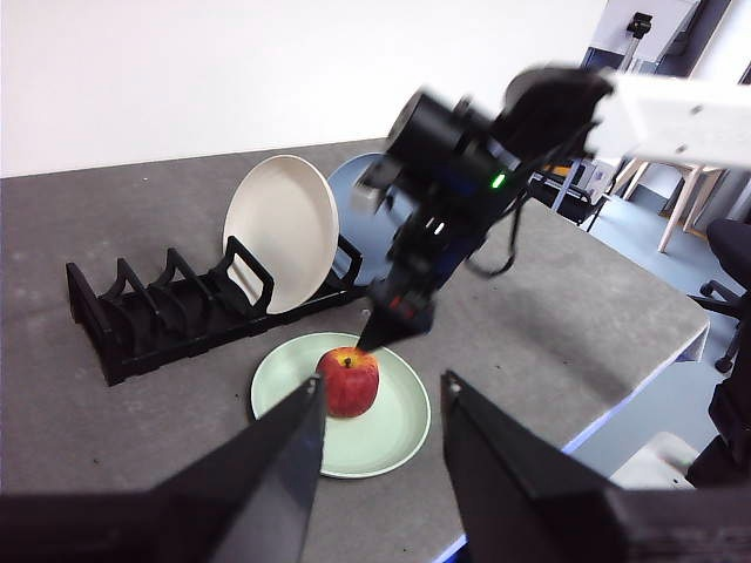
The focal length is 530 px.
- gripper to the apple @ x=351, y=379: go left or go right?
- left
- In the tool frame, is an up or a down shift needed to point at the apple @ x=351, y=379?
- down
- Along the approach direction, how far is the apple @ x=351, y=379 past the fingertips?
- 38.2 centimeters
